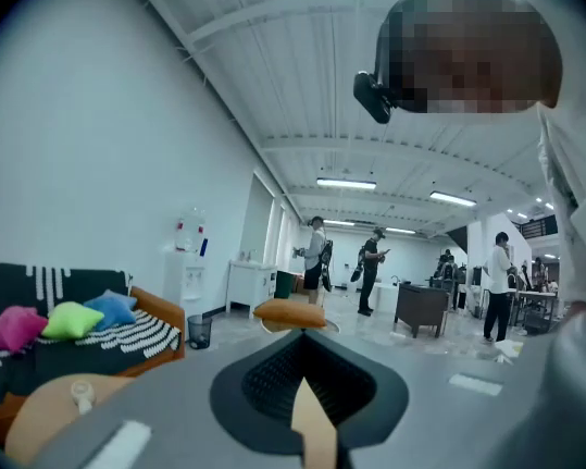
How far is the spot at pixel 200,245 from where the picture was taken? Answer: 1.53 m
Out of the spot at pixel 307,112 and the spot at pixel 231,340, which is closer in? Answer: the spot at pixel 231,340
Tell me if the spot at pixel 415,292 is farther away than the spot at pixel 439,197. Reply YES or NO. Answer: NO
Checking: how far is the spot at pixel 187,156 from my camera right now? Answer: 1.51 m
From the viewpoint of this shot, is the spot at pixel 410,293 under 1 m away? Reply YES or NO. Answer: NO
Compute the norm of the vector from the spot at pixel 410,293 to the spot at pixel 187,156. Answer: 3.55 m
